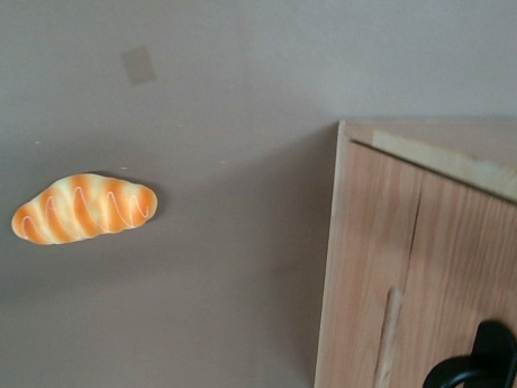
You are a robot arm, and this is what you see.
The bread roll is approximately 59 mm in width.
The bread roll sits 399 mm from the camera.
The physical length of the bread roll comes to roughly 135 mm.
